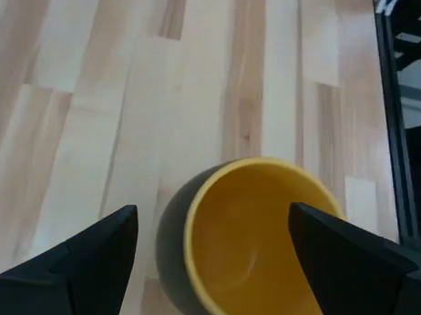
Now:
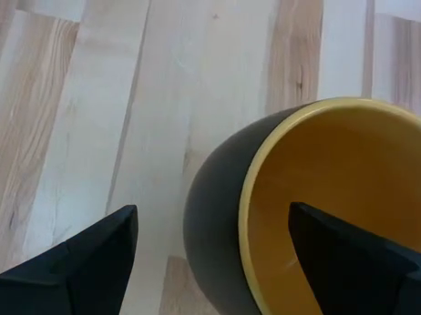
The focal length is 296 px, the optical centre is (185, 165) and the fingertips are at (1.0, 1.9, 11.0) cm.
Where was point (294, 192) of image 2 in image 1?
[234, 226]
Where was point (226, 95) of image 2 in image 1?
[189, 146]
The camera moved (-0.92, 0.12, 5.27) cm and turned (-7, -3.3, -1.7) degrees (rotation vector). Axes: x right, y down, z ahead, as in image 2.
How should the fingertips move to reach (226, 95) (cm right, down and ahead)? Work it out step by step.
Same point in image 1: (189, 146)
Lens distortion: small
Without the rotation = (189, 146) rotated by (7, 3.3, 1.7) degrees = (207, 110)
Shift in x = 207 - 226 = -19 px
Pixels from centre = 207 - 185 = 22 px
Depth = (focal length · move right - pixels from centre · move ahead) / shift = (296 · (-0.92) - 22 · 5.27) / (-19) = (-272.32 - 115.94) / (-19) = -388.26 / (-19) = 20.4 cm
Right of the camera = (x - centre x) · depth / focal length = (226 - 185) · 20.4 / 296 = 2.8 cm
Down from the camera = (y - centre y) · depth / focal length = (95 - 165) · 20.4 / 296 = -4.8 cm
Offset = (right, down, depth) - fingertips = (2.8, -4.8, 20.4) - (1.0, 1.9, 11.0) = (1.8, -6.7, 9.4) cm
Between the fingers? no
